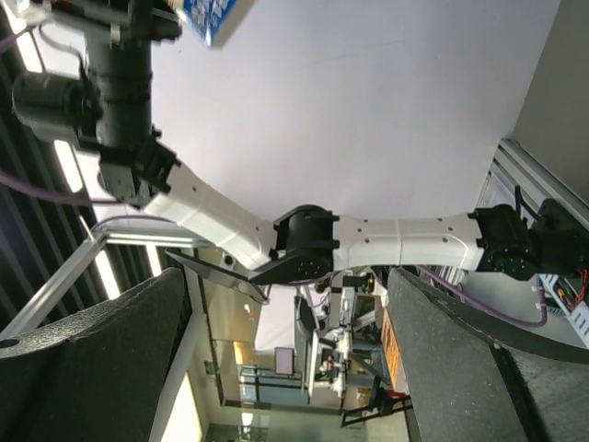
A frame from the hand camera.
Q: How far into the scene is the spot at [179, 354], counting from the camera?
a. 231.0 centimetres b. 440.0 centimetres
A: b
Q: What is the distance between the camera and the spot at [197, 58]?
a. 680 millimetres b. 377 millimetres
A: a
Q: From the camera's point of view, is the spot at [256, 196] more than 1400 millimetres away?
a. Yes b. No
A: b
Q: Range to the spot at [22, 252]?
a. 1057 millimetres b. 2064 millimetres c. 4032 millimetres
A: b
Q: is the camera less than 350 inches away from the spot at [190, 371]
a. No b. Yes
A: b
